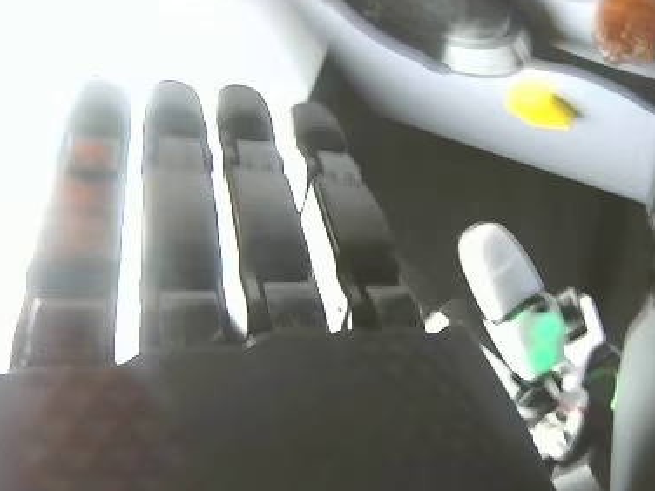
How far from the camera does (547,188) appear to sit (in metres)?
0.783

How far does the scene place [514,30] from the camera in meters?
0.371

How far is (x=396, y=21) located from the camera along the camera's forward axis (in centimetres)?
43.0

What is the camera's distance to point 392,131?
777 mm

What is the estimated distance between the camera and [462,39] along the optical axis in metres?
0.408
